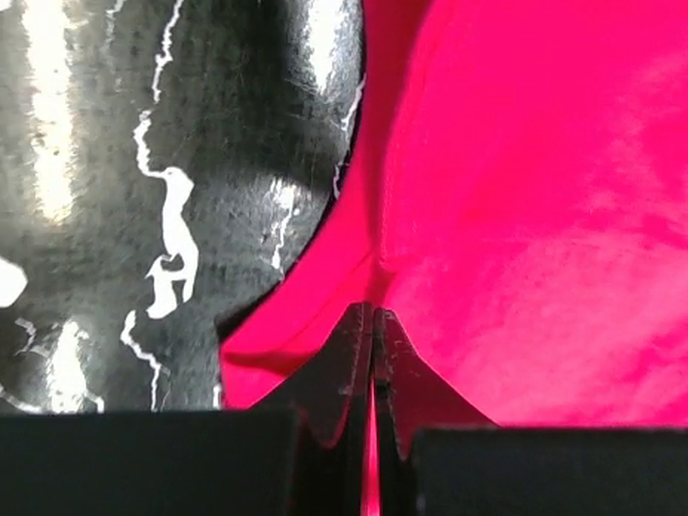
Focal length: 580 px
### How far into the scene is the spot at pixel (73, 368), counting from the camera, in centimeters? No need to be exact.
19cm

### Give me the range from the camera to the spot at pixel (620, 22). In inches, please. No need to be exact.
6in

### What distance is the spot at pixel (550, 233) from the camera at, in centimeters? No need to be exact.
18cm

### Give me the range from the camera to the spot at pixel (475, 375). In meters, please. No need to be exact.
0.22m

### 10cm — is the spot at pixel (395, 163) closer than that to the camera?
no

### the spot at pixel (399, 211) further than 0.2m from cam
no

